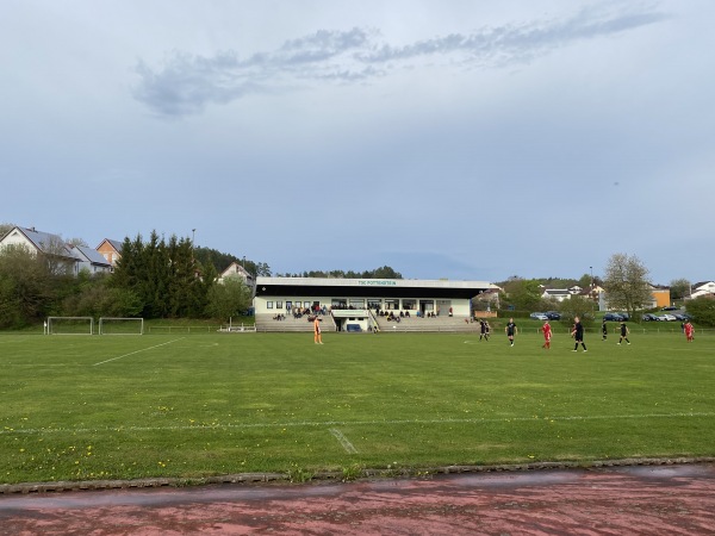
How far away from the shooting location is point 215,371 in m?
19.0

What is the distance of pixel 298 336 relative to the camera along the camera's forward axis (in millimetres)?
54781

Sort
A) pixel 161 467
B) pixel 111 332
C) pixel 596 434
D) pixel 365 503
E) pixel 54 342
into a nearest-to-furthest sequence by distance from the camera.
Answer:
pixel 365 503 < pixel 161 467 < pixel 596 434 < pixel 54 342 < pixel 111 332

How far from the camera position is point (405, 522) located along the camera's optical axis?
5.38 metres

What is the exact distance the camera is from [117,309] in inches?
3019

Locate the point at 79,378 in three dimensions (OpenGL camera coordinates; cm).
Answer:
(-857, -339, -1653)

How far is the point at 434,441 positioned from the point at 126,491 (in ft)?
14.8

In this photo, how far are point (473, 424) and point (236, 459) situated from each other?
4.42 m

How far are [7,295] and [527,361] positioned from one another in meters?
71.1

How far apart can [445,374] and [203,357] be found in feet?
40.6

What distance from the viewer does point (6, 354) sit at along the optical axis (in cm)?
2661

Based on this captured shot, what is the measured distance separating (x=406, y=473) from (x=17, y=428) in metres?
6.93

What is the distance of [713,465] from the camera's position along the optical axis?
7.46 metres

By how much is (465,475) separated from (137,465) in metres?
4.33

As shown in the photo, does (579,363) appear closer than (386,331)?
Yes

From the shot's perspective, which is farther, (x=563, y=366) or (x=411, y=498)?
(x=563, y=366)

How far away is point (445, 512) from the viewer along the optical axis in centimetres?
566

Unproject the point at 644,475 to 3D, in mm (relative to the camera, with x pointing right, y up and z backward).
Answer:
(3724, -2702, -6977)

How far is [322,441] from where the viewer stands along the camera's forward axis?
8.46 meters

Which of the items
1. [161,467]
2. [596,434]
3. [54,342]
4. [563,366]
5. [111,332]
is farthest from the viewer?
[111,332]

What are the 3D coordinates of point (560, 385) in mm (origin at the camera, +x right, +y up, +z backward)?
(5771, -3334, -15250)

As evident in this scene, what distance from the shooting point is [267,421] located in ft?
32.8

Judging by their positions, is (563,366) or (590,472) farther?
(563,366)
